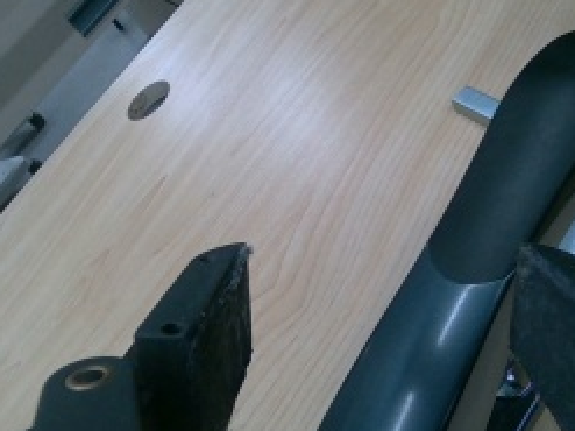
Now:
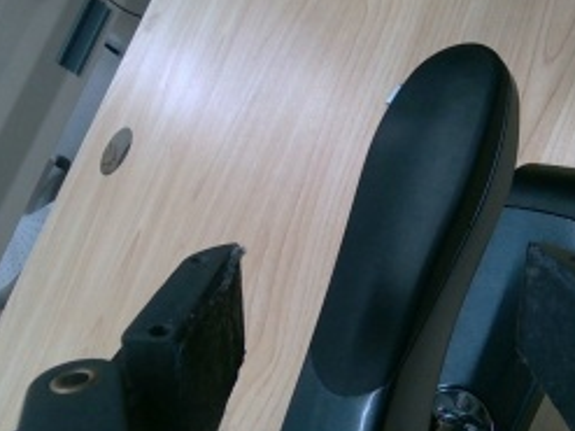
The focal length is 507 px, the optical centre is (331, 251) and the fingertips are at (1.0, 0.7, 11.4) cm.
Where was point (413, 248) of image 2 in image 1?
[536, 187]
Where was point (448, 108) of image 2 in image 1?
out of view
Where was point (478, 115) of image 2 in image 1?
out of view
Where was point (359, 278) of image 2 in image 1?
[482, 206]
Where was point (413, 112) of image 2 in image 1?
[543, 80]
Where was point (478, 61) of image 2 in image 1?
out of view
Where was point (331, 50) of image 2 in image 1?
[398, 48]
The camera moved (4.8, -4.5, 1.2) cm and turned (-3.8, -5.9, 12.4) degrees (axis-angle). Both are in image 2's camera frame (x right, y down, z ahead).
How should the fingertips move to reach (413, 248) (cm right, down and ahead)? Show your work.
Same point in image 1: (536, 187)
Lens distortion: small
Without the rotation = (536, 187) rotated by (3.8, 5.9, -12.4) degrees = (579, 98)
Disparity in x = 579 - 413 = 166 px
Pixels from centre = 579 - 331 = 248 px
Depth = (focal length * move right - pixels from centre * move ahead) / disparity = (507 * 4.8 - 248 * 1.2) / 166 = (2433.6 - 297.6) / 166 = 2136 / 166 = 12.9 cm
Right of the camera = (x - centre x) * depth / focal length = (413 - 331) * 12.9 / 507 = 2.1 cm
Down from the camera = (y - centre y) * depth / focal length = (248 - 251) * 12.9 / 507 = -0.1 cm
Offset = (right, down, depth) - fingertips = (2.1, -0.1, 12.9) - (1.0, 0.7, 11.4) = (1.1, -0.8, 1.5) cm
If I closed now, would that point be between the fingertips? no
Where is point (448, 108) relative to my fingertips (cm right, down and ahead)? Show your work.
Same point in image 1: out of view, so can't triangulate
Depth by eye: about 12.5 cm
Right of the camera = (x - centre x) * depth / focal length = (448 - 331) * 12.5 / 507 = 2.9 cm
Down from the camera = (y - centre y) * depth / focal length = (108 - 251) * 12.5 / 507 = -3.5 cm
Offset = (right, down, depth) - fingertips = (2.9, -3.5, 12.5) - (1.0, 0.7, 11.4) = (1.9, -4.2, 1.1) cm
If I closed now, would that point be between the fingertips? no
